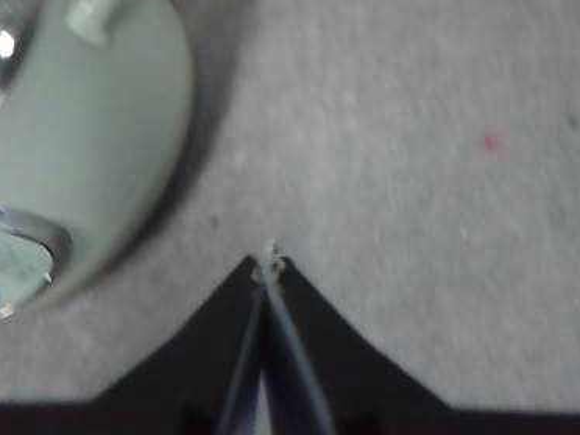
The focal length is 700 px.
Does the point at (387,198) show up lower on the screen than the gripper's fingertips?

no

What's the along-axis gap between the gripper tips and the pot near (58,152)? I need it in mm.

212 mm

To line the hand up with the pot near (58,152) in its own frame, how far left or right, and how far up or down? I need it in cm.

left 10.7 cm / down 6.4 cm

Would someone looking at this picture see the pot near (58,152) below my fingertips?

no

